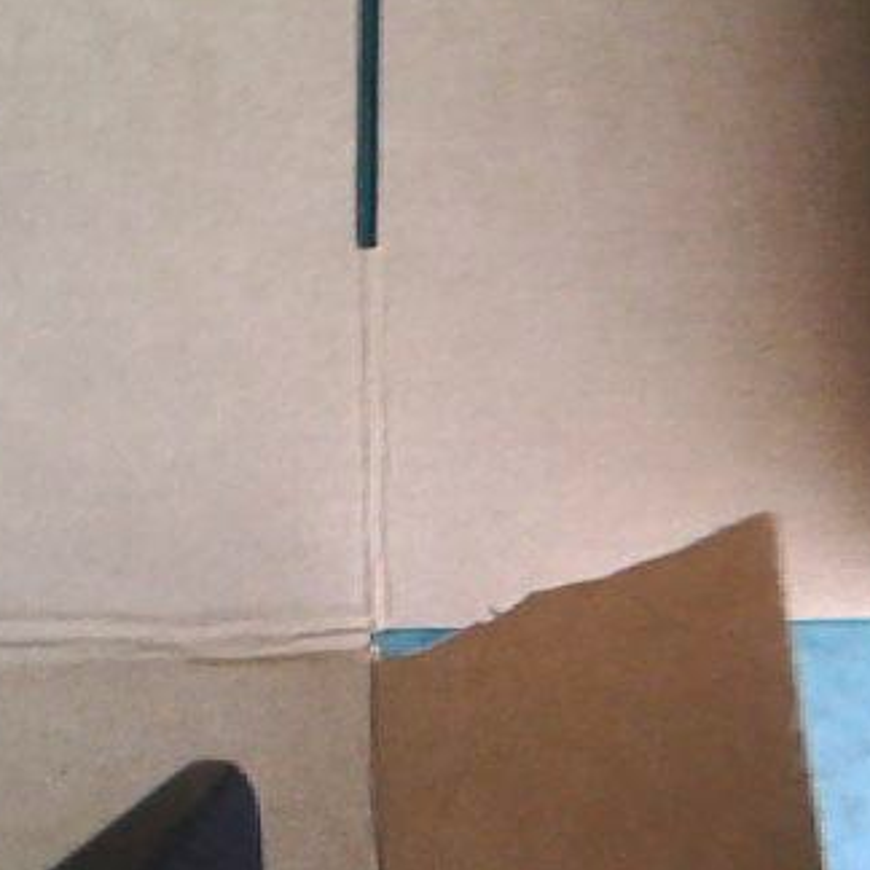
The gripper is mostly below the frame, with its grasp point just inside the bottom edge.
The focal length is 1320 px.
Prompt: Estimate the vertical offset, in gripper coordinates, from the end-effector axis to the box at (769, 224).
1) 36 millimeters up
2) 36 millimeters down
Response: 1

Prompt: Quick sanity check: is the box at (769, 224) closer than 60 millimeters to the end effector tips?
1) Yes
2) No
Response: 2

